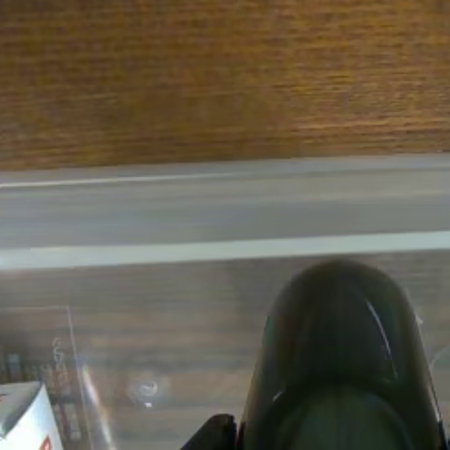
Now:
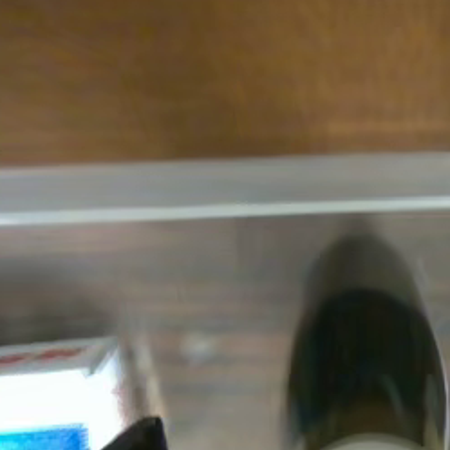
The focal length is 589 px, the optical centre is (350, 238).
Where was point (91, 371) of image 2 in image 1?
[4, 429]
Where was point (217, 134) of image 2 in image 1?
[166, 133]
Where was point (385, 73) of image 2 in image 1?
[368, 57]
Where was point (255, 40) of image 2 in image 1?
[209, 18]
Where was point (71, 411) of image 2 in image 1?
out of view
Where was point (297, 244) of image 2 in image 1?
[265, 265]
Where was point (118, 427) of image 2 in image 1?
out of view
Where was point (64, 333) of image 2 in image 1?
out of view
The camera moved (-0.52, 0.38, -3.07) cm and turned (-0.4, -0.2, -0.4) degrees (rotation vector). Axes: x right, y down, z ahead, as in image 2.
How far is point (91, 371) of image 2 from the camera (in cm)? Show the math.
Match in image 1: (4, 429)
Lens distortion: too large to triangulate
Depth ≈ 15.8 cm
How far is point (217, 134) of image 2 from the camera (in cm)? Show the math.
Match in image 1: (166, 133)
Lens distortion: small
With the camera's turn undone = (166, 133) rotated by (0.4, 0.2, 0.4) degrees = (169, 128)
Parallax in x = 169 - 217 = -48 px
Pixels from centre = 169 - 350 = -181 px
Depth = (focal length × move right - pixels from centre × move ahead) / parallax = (589 × (-0.52) - (-181) × (-3.07)) / (-48) = (-306.28 - 555.67) / (-48) = -861.95 / (-48) = 18.0 cm
